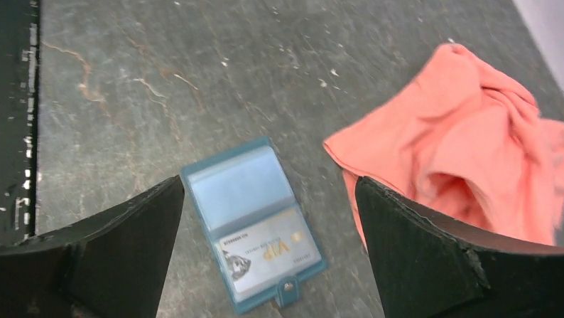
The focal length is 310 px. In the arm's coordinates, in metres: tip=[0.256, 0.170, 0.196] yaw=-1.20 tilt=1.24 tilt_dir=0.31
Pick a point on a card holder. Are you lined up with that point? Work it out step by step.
Card holder: pixel (268, 255)
Going straight down, the gripper lands at: (240, 222)
Offset right in the picture ~ 0.029 m
Offset up in the picture ~ -0.033 m
Picture right, in the arm's axes = (cos(yaw), sin(yaw)) = (cos(-1.20), sin(-1.20)) = (0.362, -0.932)
Picture up, in the arm's axes = (-sin(yaw), cos(yaw)) = (0.932, 0.362)
Move = offset right * picture right + offset up * picture up = 0.029 * (0.362, -0.932) + (-0.033) * (0.932, 0.362) = (-0.020, -0.039) m
New position = tip + move = (0.256, 0.170) + (-0.020, -0.039) = (0.236, 0.131) m
Length of the move = sqrt((-0.020)**2 + (-0.039)**2) = 0.044 m
Lined up (within 0.02 m)? 0.044 >= 0.02, so no
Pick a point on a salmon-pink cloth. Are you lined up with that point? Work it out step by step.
Salmon-pink cloth: pixel (458, 145)
Going straight down, the gripper lands at: (240, 222)
Offset right in the picture ~ 0.226 m
Offset up in the picture ~ 0.077 m
Picture right, in the arm's axes = (cos(yaw), sin(yaw)) = (cos(-1.20), sin(-1.20)) = (0.362, -0.932)
Picture up, in the arm's axes = (-sin(yaw), cos(yaw)) = (0.932, 0.362)
Move = offset right * picture right + offset up * picture up = 0.226 * (0.362, -0.932) + 0.077 * (0.932, 0.362) = (0.154, -0.183) m
New position = tip + move = (0.256, 0.170) + (0.154, -0.183) = (0.410, -0.013) m
Length of the move = sqrt(0.154**2 + (-0.183)**2) = 0.239 m
Lined up (within 0.02 m)? 0.239 >= 0.02, so no
